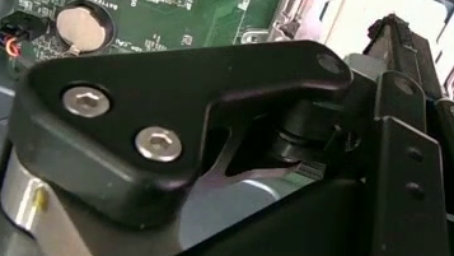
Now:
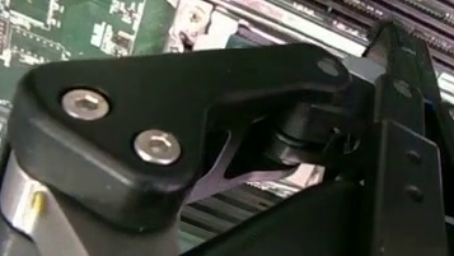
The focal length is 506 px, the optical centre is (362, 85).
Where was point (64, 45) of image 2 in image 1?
out of view
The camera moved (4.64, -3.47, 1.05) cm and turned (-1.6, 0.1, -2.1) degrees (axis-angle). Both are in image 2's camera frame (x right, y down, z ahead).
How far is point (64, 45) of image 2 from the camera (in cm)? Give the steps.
Match in image 1: out of view, so can't triangulate
Depth: about 19.2 cm
